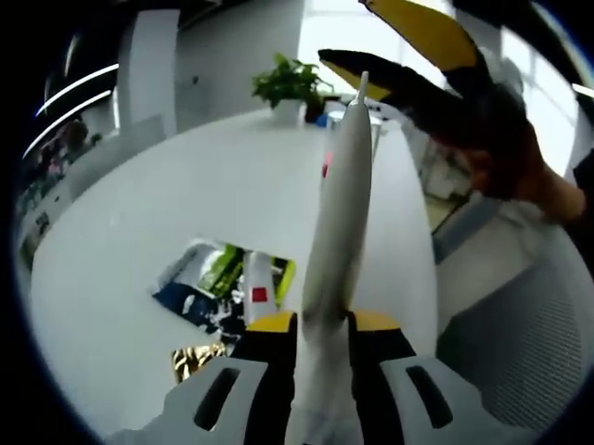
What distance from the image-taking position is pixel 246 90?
1.941m

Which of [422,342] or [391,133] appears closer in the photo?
[422,342]

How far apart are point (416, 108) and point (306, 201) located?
0.249m

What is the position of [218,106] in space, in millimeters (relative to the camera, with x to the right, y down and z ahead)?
(-1342, -1674, 2081)

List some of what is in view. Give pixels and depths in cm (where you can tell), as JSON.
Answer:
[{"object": "white tube", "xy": [339, 204]}, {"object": "bench", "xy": [139, 241]}, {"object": "packets", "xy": [223, 278], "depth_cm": 19.8}]

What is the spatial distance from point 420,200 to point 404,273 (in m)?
0.213

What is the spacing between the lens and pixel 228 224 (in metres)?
0.272

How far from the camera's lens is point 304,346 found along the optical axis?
155 mm

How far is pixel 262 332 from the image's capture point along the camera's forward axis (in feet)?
0.261

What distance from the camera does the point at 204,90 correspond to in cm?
191.1

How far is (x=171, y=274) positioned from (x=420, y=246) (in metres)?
0.344

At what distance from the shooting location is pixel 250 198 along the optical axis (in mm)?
326

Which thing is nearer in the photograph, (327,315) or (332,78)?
(327,315)

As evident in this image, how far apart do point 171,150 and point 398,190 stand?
796 mm

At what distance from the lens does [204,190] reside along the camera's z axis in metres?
0.343

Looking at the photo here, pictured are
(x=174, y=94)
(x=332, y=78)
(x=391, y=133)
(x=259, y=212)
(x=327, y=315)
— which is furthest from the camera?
(x=174, y=94)

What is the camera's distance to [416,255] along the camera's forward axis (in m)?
0.249

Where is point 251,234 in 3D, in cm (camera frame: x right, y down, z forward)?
(-8.8, 0.8, 26.0)
